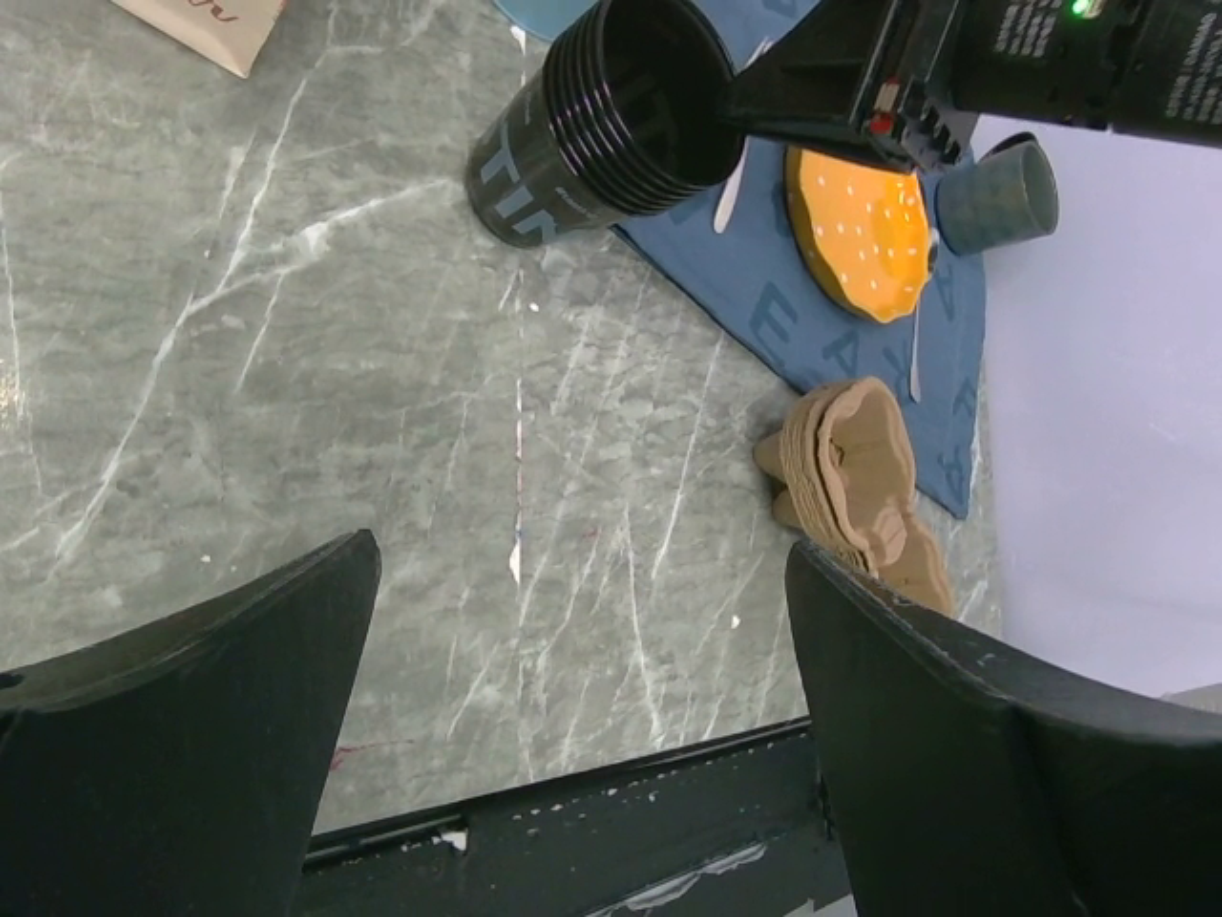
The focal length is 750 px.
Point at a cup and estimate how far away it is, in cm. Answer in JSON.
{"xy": [608, 138], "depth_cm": 30.1}
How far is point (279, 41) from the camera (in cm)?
33.7
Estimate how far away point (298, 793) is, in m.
0.113
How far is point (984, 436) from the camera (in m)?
0.797
